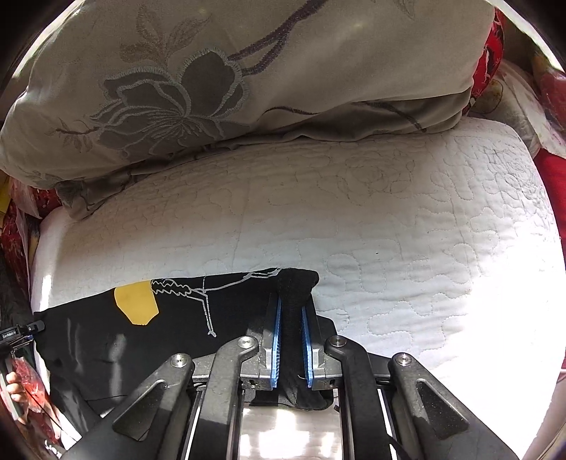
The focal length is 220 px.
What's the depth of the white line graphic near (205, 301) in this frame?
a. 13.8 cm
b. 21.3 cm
a
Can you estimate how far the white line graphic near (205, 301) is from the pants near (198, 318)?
1.4 cm.
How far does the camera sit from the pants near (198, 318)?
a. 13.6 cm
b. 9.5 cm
a
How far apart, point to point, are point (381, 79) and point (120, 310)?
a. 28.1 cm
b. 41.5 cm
a
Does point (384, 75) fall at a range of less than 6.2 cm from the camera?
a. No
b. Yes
a
